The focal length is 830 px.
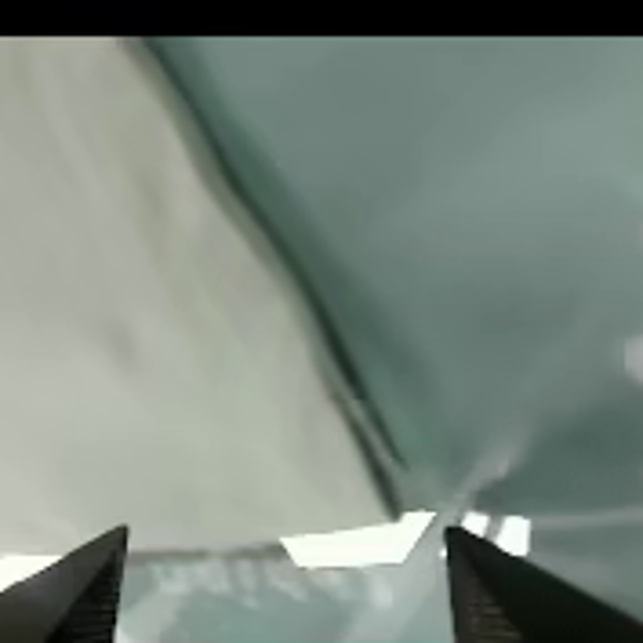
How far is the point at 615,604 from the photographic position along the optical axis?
0.167 metres

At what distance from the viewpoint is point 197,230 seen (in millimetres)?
174

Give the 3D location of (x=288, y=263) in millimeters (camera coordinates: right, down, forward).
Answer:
(-7, -11, 167)

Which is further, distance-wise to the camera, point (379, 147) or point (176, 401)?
point (176, 401)

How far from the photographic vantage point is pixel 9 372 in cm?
23.7

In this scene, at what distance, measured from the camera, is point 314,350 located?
0.572 ft

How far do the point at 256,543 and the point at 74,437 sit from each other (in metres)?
0.063

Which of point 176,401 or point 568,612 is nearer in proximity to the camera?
point 568,612

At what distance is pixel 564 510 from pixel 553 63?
0.275 ft

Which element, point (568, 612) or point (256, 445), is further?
point (256, 445)

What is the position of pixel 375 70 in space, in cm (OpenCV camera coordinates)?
(0.9, -4.0, 13.8)

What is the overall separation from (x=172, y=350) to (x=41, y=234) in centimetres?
4.2

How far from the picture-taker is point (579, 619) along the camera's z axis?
141 mm

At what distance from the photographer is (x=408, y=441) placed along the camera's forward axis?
0.174m

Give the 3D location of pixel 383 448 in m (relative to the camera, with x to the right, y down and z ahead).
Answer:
(0.013, 0.027, 0.178)

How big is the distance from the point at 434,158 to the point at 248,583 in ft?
0.454

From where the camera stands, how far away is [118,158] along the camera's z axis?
0.573 feet

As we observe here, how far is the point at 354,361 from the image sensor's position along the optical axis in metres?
0.170

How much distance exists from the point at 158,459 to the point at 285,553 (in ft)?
0.139

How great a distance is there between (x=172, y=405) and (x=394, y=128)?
9.7cm

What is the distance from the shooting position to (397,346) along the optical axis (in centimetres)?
16.3
